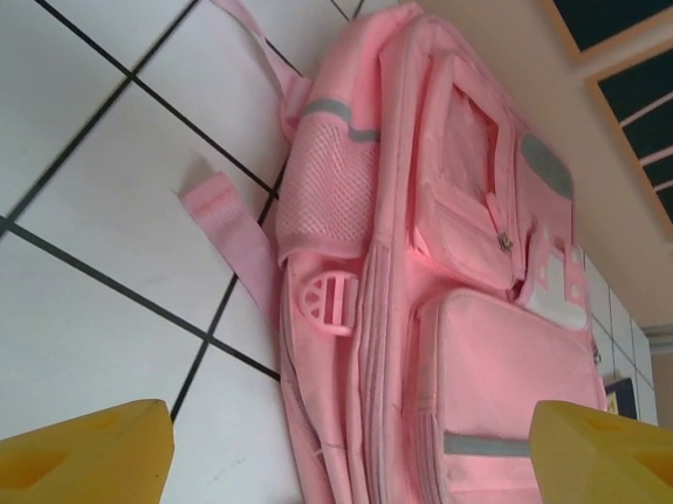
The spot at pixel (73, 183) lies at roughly 21 centimetres from the camera.
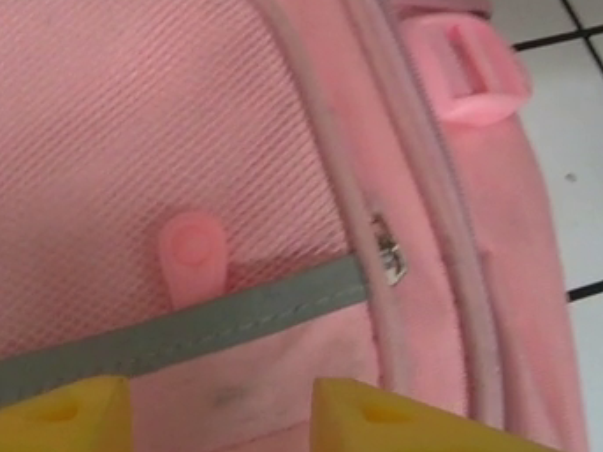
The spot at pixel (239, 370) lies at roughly 14 centimetres from the camera.
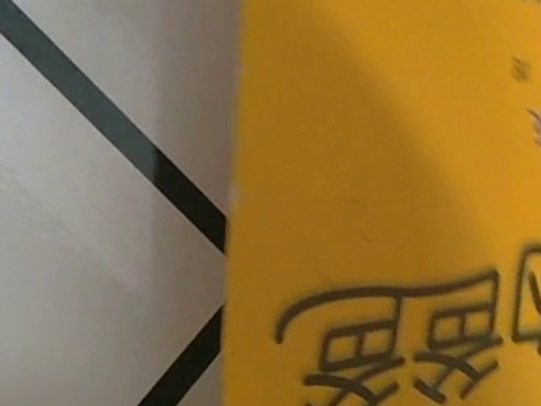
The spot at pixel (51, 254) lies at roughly 9 centimetres from the camera.
